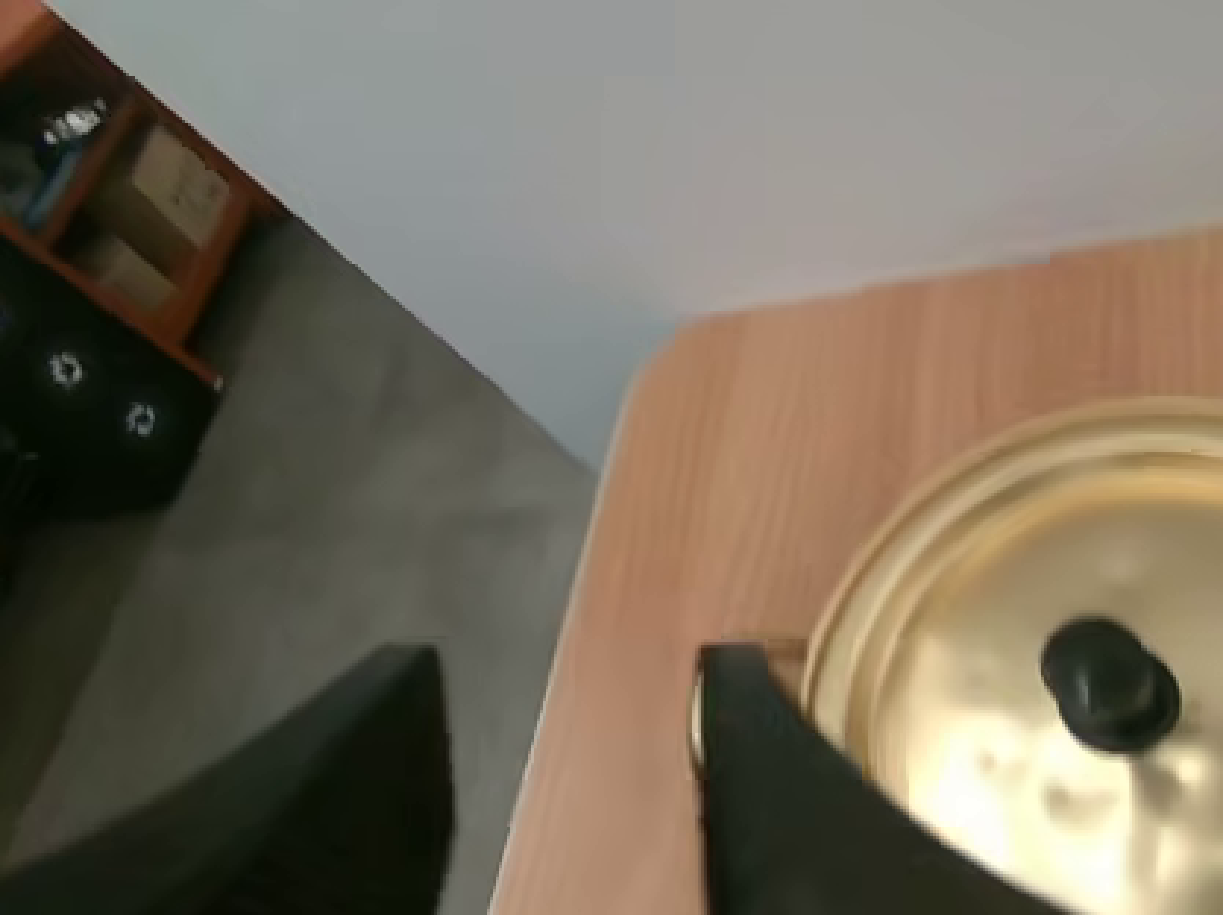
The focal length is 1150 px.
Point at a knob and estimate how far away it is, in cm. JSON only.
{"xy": [1110, 681], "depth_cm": 24.9}
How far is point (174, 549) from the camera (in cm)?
199.3
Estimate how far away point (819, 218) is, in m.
0.460
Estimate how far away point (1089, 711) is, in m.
0.252
